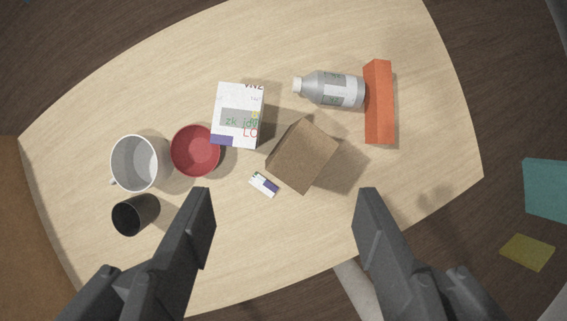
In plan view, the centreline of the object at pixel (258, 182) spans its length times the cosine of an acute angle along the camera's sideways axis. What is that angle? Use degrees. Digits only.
36
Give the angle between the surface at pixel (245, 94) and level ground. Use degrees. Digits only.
0
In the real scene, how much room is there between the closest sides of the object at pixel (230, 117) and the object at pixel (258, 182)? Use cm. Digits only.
4.5
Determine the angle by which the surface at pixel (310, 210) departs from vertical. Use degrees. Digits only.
90
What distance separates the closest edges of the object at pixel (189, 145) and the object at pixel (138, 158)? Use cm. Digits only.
0.8
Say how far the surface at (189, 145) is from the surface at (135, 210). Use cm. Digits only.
18.2
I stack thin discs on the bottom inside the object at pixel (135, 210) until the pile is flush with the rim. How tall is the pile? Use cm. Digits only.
9.5
